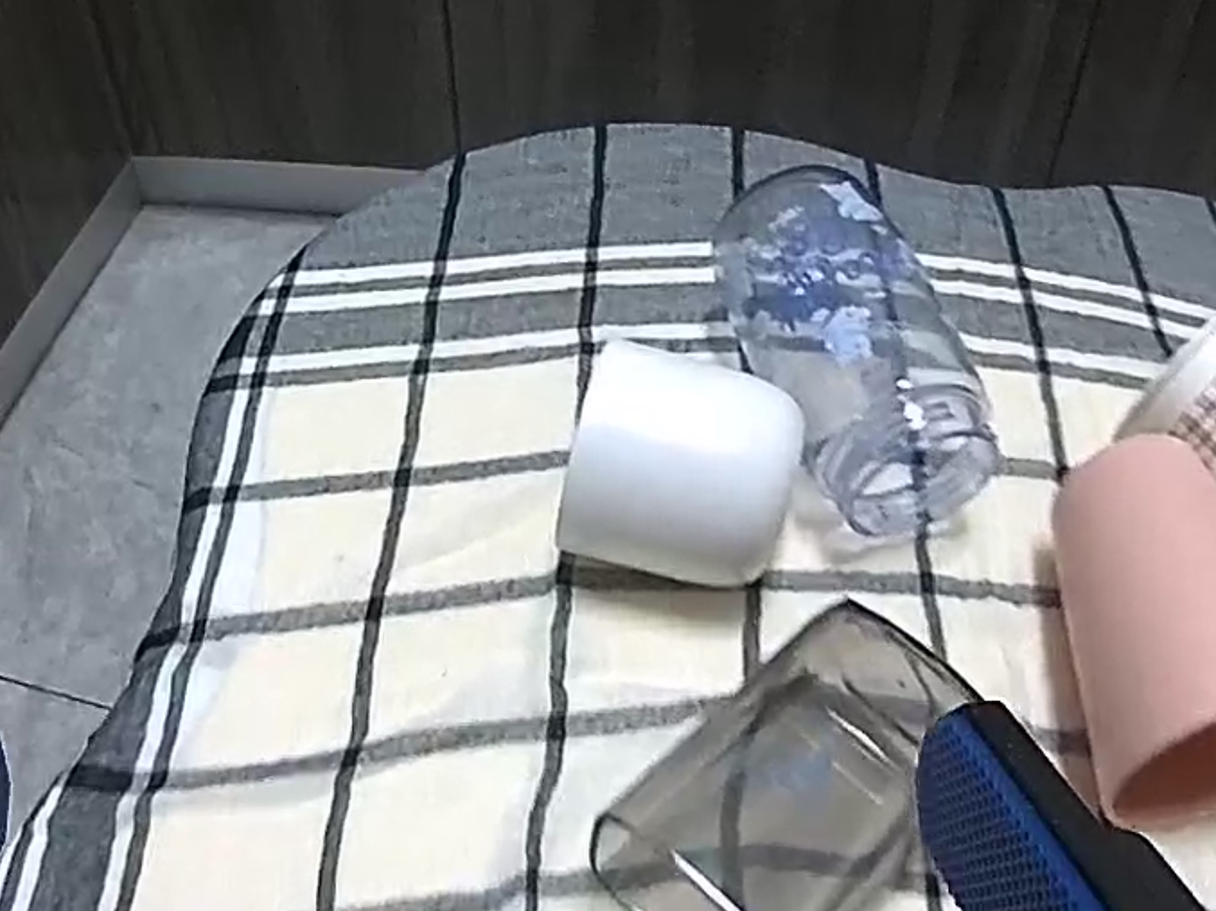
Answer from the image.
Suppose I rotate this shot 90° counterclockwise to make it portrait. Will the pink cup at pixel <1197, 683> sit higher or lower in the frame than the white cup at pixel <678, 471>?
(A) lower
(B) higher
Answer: B
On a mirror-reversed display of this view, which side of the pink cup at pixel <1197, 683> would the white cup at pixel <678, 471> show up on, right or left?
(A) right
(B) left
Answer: A
